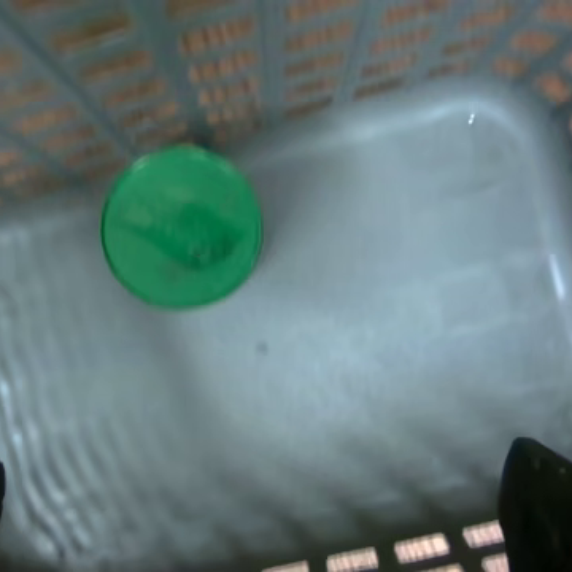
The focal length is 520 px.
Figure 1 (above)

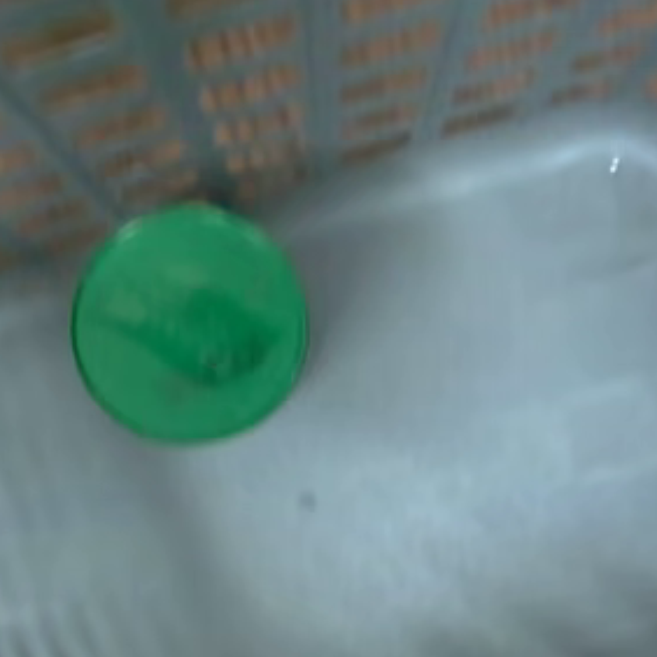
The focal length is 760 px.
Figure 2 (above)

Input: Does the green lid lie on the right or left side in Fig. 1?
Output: left
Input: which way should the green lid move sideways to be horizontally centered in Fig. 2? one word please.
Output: right
